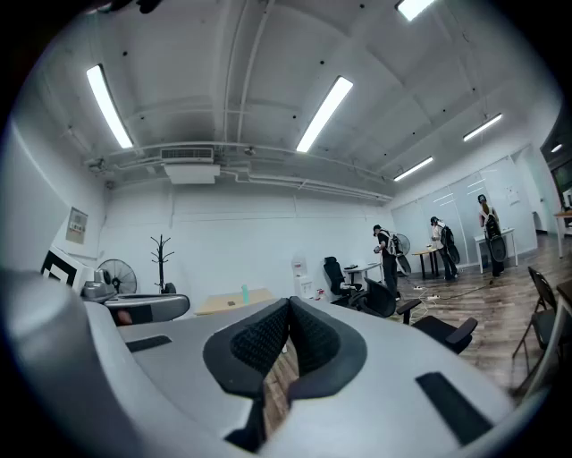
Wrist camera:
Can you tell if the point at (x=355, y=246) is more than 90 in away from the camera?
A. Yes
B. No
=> A
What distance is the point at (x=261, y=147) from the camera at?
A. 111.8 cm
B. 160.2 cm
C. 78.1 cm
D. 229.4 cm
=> D
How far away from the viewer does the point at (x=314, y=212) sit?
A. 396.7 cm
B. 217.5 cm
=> A
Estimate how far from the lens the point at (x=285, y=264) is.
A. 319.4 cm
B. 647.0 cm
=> A
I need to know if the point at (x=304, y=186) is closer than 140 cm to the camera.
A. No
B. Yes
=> A
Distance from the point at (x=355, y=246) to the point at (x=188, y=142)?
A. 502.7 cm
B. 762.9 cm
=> A
